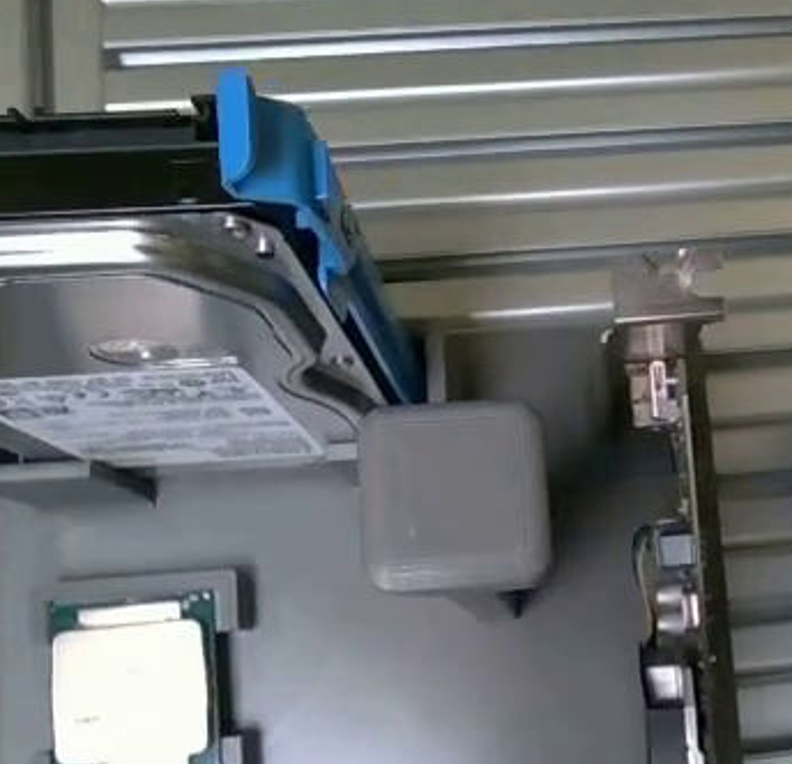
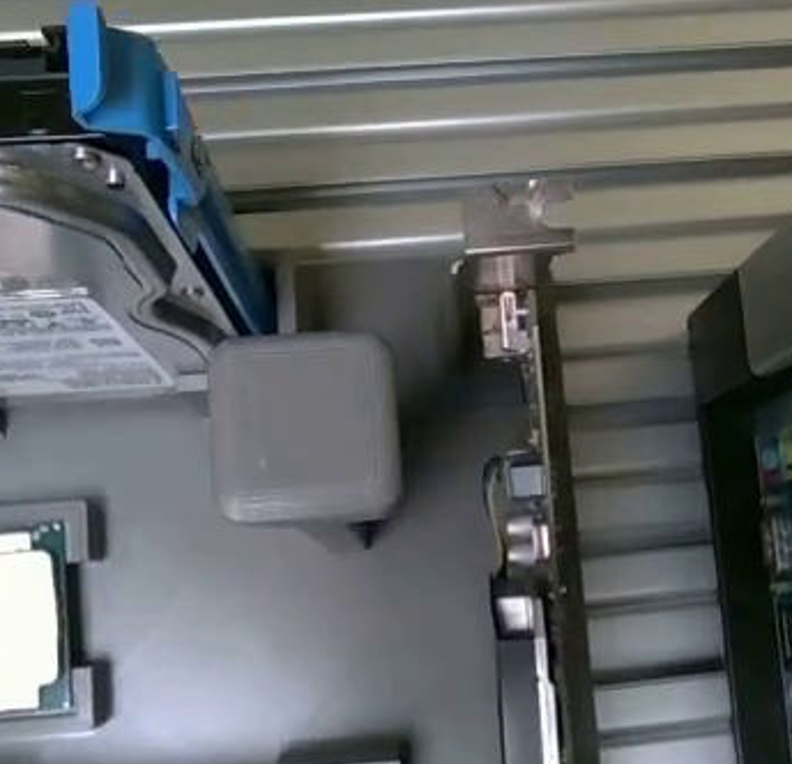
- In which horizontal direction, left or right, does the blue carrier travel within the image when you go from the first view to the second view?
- left
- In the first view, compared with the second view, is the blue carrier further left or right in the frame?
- right
